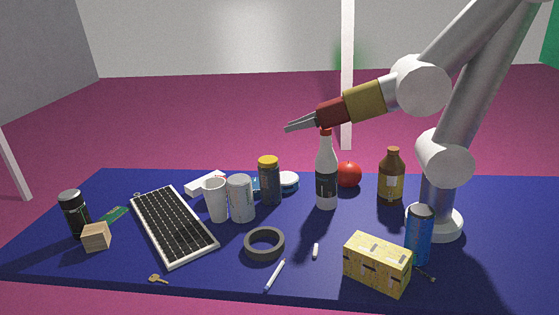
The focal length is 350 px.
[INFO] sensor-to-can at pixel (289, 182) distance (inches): 40.9
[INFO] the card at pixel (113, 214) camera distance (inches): 39.9
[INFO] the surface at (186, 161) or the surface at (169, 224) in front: surface at (169, 224)
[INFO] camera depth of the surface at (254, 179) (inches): 42.6
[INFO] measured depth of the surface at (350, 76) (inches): 99.7
